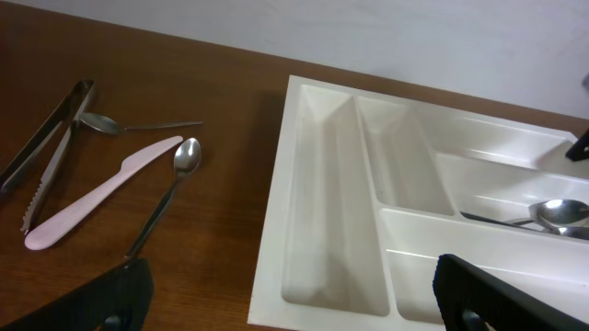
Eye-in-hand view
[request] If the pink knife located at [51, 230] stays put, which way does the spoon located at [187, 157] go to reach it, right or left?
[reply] Left.
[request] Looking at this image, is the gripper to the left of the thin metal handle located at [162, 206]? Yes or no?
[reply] No.
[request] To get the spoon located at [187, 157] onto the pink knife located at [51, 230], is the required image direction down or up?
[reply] Down.
